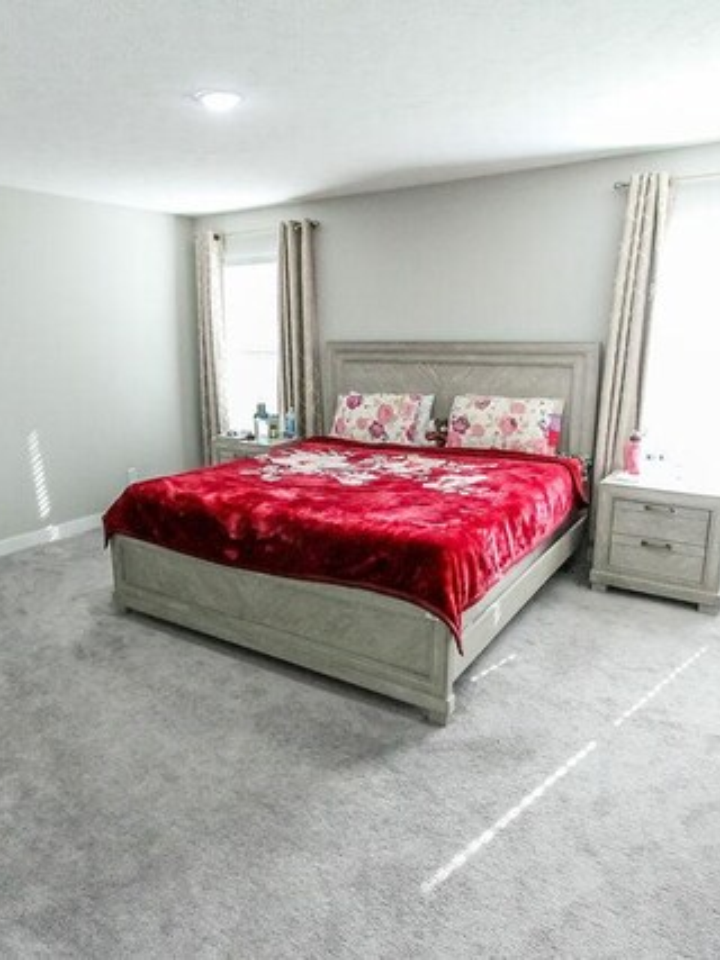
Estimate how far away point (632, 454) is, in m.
3.742
